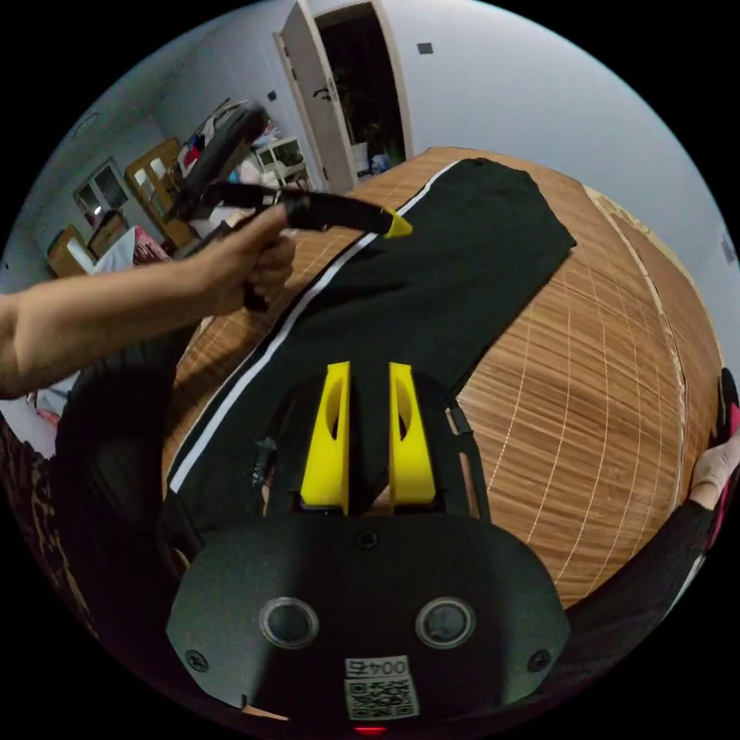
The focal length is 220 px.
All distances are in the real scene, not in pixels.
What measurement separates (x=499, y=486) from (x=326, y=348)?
0.674 feet

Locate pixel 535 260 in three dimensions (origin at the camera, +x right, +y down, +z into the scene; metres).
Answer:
(0.225, -0.160, 0.225)

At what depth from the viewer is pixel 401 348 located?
0.190 meters

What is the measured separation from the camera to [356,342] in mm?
205

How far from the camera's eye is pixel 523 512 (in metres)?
0.138

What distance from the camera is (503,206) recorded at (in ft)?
0.964

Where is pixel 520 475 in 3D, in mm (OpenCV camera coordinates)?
(130, 88, 153)

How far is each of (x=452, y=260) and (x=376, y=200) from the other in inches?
12.78

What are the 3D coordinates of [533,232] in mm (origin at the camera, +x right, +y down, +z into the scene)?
(266, -238, 252)

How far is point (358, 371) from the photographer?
0.609 feet

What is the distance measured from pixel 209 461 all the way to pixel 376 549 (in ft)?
0.689

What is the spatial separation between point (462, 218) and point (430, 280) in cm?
18.6

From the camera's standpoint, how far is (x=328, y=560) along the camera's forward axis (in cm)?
4.0

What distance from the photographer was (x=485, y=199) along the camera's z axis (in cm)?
30.9

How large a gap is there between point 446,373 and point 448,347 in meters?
0.025

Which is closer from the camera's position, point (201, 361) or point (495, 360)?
point (495, 360)

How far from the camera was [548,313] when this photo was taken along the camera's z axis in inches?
8.48

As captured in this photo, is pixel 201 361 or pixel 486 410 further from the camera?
pixel 201 361

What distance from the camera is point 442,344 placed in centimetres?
18.8

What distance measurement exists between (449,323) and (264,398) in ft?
0.629

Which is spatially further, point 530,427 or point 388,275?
point 388,275
